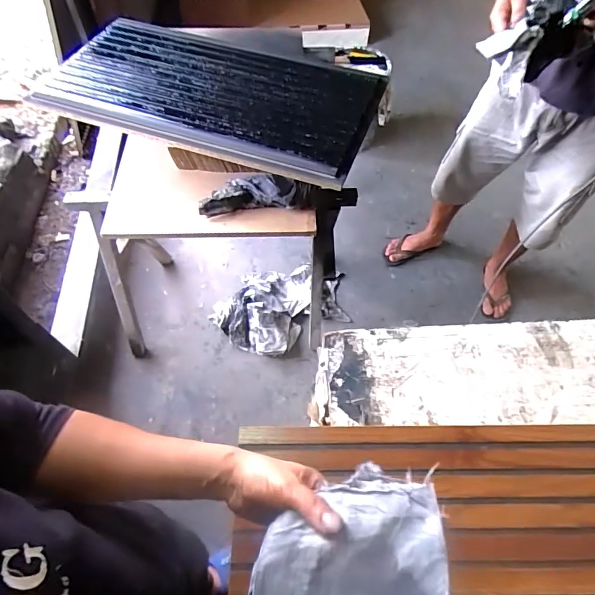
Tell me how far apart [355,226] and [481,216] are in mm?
582

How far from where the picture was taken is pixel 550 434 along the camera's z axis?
0.535m

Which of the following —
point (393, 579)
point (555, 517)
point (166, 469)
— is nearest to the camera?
point (393, 579)

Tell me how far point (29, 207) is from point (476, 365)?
226.2 cm

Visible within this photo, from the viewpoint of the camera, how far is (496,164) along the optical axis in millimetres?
1230

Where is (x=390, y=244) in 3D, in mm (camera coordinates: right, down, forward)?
(400, -227, 1769)

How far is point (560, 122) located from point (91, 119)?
3.771 ft

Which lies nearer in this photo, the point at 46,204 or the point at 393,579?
the point at 393,579

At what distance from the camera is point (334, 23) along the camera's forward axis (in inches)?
96.48

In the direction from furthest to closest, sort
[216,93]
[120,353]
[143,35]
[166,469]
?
1. [120,353]
2. [143,35]
3. [216,93]
4. [166,469]

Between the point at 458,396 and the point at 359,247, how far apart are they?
124.2cm

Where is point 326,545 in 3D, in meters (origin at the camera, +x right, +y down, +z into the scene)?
(0.023, 0.196, 0.324)

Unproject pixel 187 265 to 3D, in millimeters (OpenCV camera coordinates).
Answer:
(-474, -139, 1766)

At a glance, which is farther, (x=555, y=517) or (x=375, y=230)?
(x=375, y=230)

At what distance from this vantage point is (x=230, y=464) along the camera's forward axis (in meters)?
0.376

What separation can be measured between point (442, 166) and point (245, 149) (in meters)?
0.696

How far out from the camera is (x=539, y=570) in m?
0.457

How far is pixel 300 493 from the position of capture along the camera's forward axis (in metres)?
0.345

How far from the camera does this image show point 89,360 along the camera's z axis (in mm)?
1483

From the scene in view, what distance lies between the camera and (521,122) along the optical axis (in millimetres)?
1074

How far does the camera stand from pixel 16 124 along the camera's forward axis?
218.9 cm

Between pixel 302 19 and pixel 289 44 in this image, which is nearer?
pixel 289 44

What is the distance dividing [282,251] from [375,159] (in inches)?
31.70
